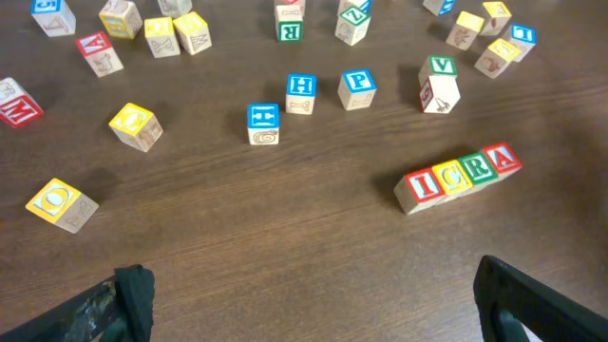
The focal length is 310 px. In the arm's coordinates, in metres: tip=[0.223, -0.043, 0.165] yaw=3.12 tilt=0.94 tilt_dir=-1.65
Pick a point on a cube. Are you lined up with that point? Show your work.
Cube: at (51, 13)
Going straight down, the gripper lands at: (287, 313)
Offset right in the image: about -0.282 m
Offset up in the image: about 0.309 m
Image right, in the arm's axes = (cos(yaw), sin(yaw)) = (cos(3.12), sin(3.12)) = (-1.000, 0.022)
Image up, in the arm's axes = (-sin(yaw), cos(yaw)) = (-0.022, -1.000)
Move = offset right * image right + offset up * image up = -0.282 * (-1.000, 0.022) + 0.309 * (-0.022, -1.000) = (0.275, -0.315) m
Goal = tip + move = (0.223, -0.043) + (0.275, -0.315) = (0.498, -0.358) m
Distance to move = sqrt(0.275^2 + (-0.315)^2) = 0.418 m
Lined up (within 0.02 m)? 0.418 >= 0.02, so no
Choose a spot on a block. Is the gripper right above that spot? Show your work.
Block: at (60, 203)
Going straight down, the gripper lands at: (287, 313)
Offset right in the image: about -0.187 m
Offset up in the image: about 0.076 m
Image right, in the arm's axes = (cos(yaw), sin(yaw)) = (cos(3.12), sin(3.12)) = (-1.000, 0.022)
Image up, in the arm's axes = (-sin(yaw), cos(yaw)) = (-0.022, -1.000)
Move = offset right * image right + offset up * image up = -0.187 * (-1.000, 0.022) + 0.076 * (-0.022, -1.000) = (0.185, -0.080) m
Goal = tip + move = (0.223, -0.043) + (0.185, -0.080) = (0.408, -0.123) m
Distance to move = sqrt(0.185^2 + (-0.080)^2) = 0.202 m
Lined up (within 0.02 m)? 0.202 >= 0.02, so no
